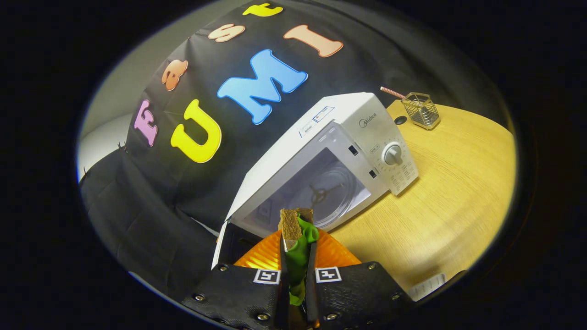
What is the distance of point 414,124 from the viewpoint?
360 millimetres

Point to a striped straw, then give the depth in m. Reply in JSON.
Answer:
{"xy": [393, 93], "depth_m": 0.328}

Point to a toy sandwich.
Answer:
[296, 229]

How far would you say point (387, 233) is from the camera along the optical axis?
24.5 cm

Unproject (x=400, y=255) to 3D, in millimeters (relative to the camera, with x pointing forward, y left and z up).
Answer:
(186, -194, -184)

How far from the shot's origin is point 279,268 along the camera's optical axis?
0.234ft

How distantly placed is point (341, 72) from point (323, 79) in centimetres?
9.3

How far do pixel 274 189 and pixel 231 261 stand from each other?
168 mm

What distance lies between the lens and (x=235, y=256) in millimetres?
199

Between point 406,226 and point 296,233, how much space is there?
25.2 centimetres

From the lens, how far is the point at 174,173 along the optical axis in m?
0.694

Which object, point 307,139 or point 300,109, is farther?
point 300,109

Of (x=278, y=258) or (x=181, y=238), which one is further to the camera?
(x=181, y=238)

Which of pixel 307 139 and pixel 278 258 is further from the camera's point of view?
pixel 307 139

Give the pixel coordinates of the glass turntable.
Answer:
[328, 190]

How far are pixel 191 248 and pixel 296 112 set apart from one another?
3.541 feet

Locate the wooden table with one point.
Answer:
[449,197]

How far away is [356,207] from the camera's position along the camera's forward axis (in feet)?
1.031

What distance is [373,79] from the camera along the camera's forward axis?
49.0 centimetres

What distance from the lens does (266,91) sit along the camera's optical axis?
552 millimetres

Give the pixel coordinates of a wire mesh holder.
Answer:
[421,110]

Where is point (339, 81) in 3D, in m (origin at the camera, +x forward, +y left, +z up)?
(0.520, -0.178, 0.444)

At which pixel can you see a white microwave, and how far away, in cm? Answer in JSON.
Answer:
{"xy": [348, 137], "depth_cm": 20.9}
